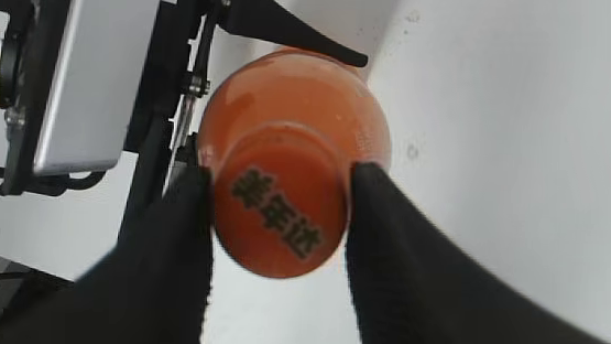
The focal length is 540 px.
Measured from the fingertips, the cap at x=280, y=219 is 0.9 cm away.
